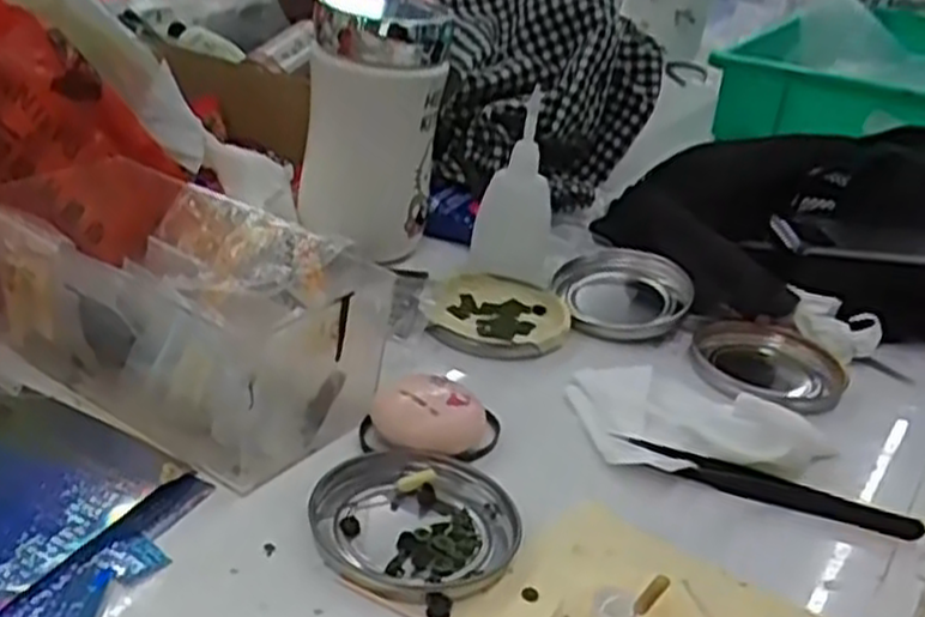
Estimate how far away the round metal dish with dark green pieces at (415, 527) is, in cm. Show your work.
Endpoints: (309, 523), (522, 523)
Real size ≈ 8.2 cm
Size in pixels = 522 - 309 = 213 px
Focal length ≈ 960 px
Depth = focal length * real size / size in pixels = 960 * 8.2 / 213 = 37.0 cm
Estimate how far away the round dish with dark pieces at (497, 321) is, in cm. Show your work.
Endpoints: (427, 298), (569, 329)
Real size ≈ 8.0 cm
Size in pixels = sqrt((569 - 427)^2 + (329 - 298)^2) = 145 px
Depth = focal length * real size / size in pixels = 960 * 8.0 / 145 = 53.0 cm
